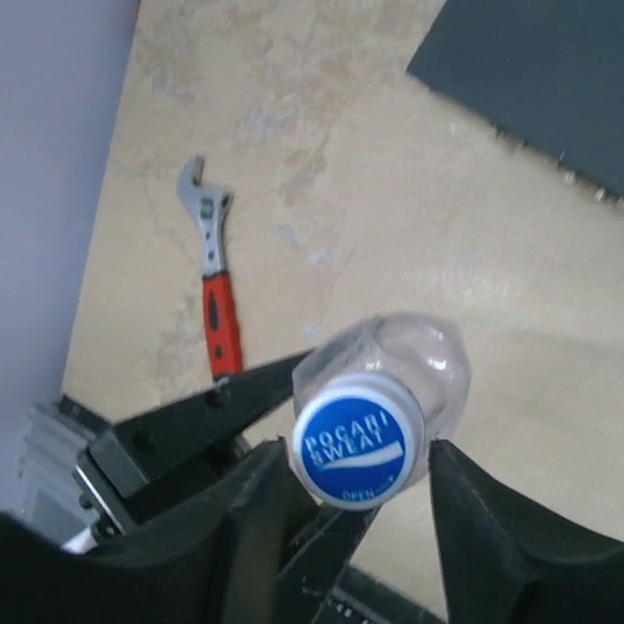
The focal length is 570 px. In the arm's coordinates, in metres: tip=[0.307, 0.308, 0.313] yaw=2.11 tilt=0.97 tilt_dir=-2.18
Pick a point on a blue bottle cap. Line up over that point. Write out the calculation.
Blue bottle cap: pixel (355, 446)
Going straight down, the gripper lands at: (358, 457)
Gap right in the picture ≈ 0.008 m
Gap up in the picture ≈ 0.005 m
Picture right, in the arm's axes = (cos(yaw), sin(yaw)) = (cos(2.11), sin(2.11)) = (-0.513, 0.858)
Picture up, in the arm's axes = (-sin(yaw), cos(yaw)) = (-0.858, -0.513)
Move = gap right · picture right + gap up · picture up = 0.008 · (-0.513, 0.858) + 0.005 · (-0.858, -0.513) = (-0.008, 0.004) m
New position = tip + move = (0.307, 0.308) + (-0.008, 0.004) = (0.299, 0.312) m
Length of the move = √((-0.008)² + 0.004²) = 0.009 m
Lined up before moving (within 0.02 m)? 0.009 < 0.02, so yes
